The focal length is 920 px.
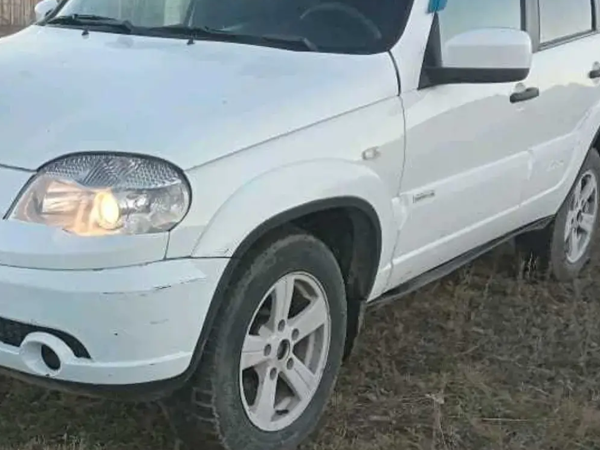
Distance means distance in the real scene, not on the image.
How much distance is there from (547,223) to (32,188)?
10.9 feet

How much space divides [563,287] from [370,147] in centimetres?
258

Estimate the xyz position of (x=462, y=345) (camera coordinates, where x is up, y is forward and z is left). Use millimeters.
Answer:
(-582, 4519, -773)

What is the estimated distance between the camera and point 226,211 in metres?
2.69

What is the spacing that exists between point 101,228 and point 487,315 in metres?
2.89

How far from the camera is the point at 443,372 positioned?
416cm

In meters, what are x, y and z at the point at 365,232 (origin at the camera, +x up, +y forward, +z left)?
(-0.03, 3.42, -0.24)

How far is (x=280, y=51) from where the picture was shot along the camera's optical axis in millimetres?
3411

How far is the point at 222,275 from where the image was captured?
8.88ft

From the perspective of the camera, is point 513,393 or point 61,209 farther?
point 513,393

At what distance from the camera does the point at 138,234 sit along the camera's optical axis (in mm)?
2552

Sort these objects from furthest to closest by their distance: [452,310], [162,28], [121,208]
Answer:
1. [452,310]
2. [162,28]
3. [121,208]

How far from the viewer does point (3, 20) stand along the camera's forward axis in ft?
90.9

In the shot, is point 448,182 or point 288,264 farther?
point 448,182

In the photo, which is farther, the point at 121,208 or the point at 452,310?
the point at 452,310

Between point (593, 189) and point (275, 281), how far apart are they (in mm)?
3259

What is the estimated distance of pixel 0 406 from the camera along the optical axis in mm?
3397

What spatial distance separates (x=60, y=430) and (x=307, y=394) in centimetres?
91

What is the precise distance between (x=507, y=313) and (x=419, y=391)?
120 cm

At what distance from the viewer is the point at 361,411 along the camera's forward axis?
3731 mm

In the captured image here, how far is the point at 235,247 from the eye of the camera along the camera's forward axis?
272 centimetres

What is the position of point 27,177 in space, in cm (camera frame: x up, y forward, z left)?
(14, 261, 78)

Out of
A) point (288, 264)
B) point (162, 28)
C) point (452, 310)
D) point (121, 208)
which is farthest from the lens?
point (452, 310)
